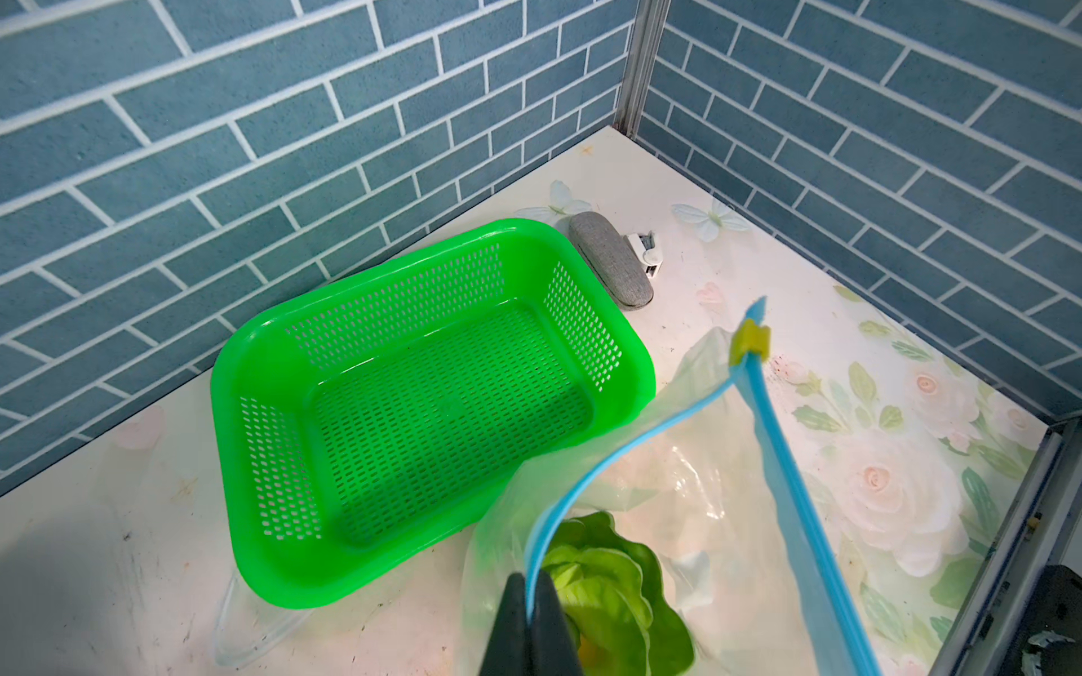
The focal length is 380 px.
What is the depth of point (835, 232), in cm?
54.4
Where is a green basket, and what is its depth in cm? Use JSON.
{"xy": [464, 360], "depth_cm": 45.3}
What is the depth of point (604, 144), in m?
0.645
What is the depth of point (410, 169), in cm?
47.3
